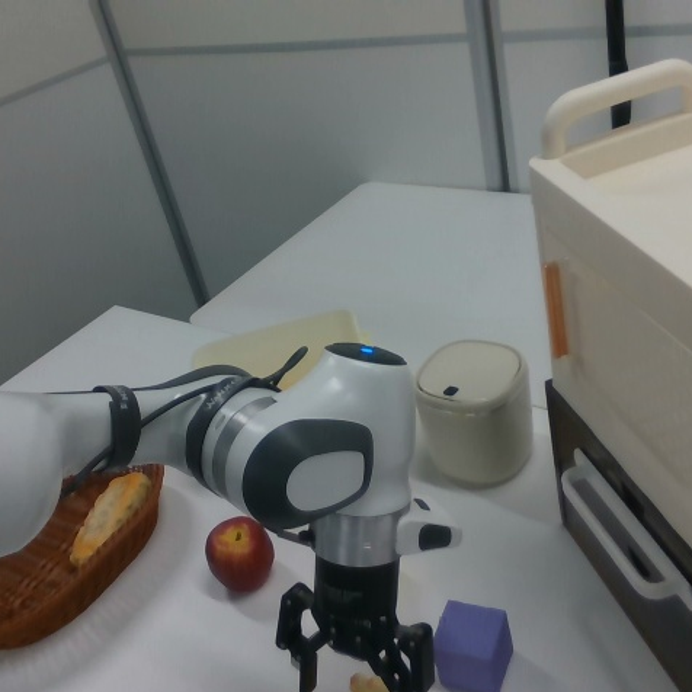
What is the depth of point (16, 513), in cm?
51.8
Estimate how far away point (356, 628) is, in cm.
78.1
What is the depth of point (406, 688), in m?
0.775
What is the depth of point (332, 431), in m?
0.663
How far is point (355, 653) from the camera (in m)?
0.789
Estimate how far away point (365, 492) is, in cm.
71.1
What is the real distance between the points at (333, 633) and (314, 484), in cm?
20.1
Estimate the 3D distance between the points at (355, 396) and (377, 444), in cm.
4.6
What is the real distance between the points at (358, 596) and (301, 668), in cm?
12.9
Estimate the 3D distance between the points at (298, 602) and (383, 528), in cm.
14.5
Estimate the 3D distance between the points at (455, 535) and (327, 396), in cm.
18.7
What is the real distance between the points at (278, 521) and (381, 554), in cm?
11.7
